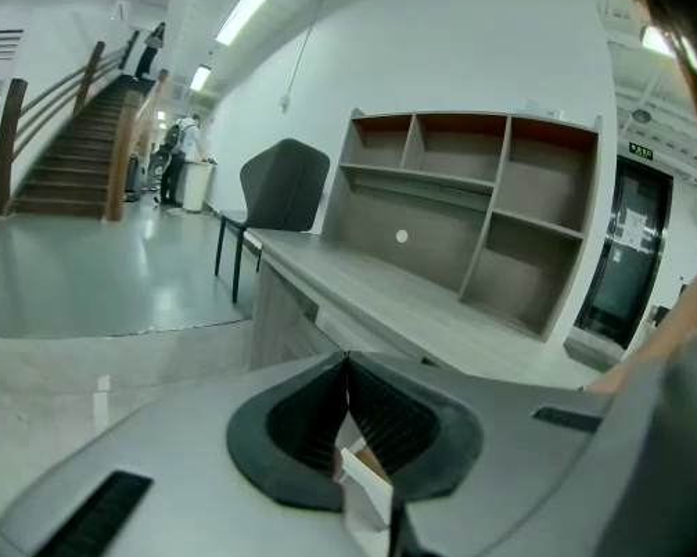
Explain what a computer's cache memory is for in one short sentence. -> It keeps frequently used data close to the processor so it can be reached faster.
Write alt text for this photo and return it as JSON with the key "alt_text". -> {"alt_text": "Wrist-level view over a gripper of a grey wood-look desk with a hutch, a dark chair beside it, and a staircase with people in the background."}
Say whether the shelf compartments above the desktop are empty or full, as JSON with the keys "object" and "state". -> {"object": "shelf compartments", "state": "empty"}
What's the camera depth reading for the dark chair @ x=283, y=183? -> 0.789 metres
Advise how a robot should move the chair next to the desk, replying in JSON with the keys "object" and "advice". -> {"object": "chair", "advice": "Grip the backrest firmly and move it slowly, keeping its legs level and clear of the desk so it doesn't tip or scrape."}
